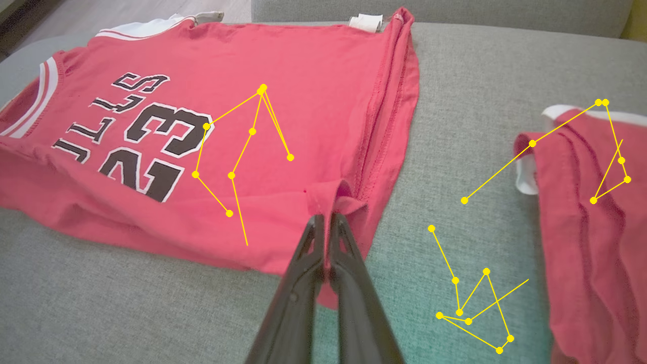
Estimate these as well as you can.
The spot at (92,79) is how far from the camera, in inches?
The camera is 10.0 inches from the spot at (92,79).
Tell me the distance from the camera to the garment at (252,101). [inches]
Its depth is about 7.8 inches.
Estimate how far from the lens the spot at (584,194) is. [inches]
I'd estimate 4.0 inches.
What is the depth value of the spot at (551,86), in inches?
6.9 inches or so.
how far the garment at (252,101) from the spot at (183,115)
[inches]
2.3 inches
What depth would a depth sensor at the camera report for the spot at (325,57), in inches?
It's 8.5 inches away.
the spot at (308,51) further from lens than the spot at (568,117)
Yes.
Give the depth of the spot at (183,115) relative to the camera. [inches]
The spot at (183,115) sits about 7.9 inches away.
